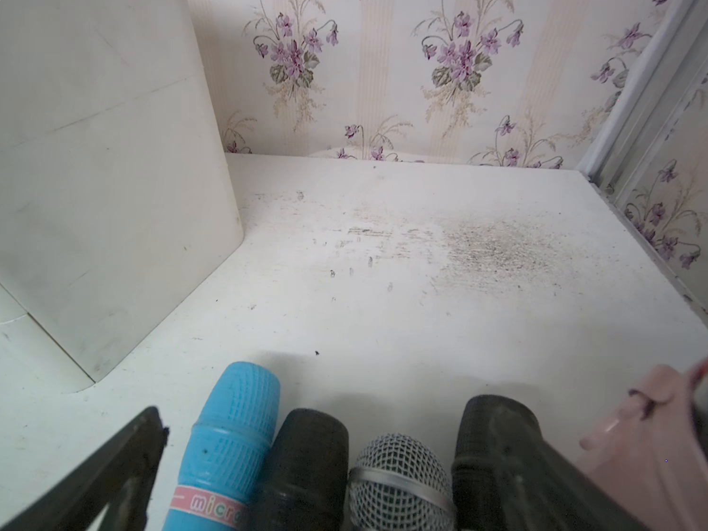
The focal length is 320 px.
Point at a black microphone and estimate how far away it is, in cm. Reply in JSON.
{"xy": [307, 454], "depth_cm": 16.0}
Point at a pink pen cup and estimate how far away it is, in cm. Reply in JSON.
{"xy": [662, 435], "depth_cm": 10.3}
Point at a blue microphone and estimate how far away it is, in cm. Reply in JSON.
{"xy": [229, 435], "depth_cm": 16.5}
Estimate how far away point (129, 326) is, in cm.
24.0
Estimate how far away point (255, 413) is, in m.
0.18
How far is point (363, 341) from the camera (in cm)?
24.8
